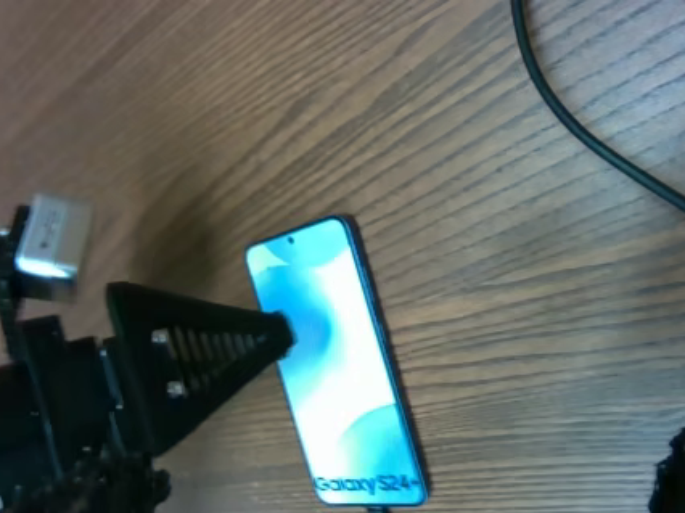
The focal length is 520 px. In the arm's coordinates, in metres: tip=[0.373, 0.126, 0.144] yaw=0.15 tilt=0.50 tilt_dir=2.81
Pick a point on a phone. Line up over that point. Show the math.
Phone: at (306, 264)
Going straight down, the gripper lands at: (559, 303)
Offset right in the image ≈ -0.130 m
Offset up in the image ≈ 0.009 m
Image right, in the arm's axes = (cos(yaw), sin(yaw)) = (cos(0.15), sin(0.15)) = (0.989, 0.149)
Image up, in the arm's axes = (-sin(yaw), cos(yaw)) = (-0.149, 0.989)
Move = offset right · image right + offset up · image up = -0.130 · (0.989, 0.149) + 0.009 · (-0.149, 0.989) = (-0.130, -0.010) m
Target = tip + move = (0.373, 0.126) + (-0.130, -0.010) = (0.243, 0.116) m
Distance to move = √((-0.130)² + (-0.010)²) = 0.130 m
Lined up already (within 0.02 m)? 0.130 ≥ 0.02, so no
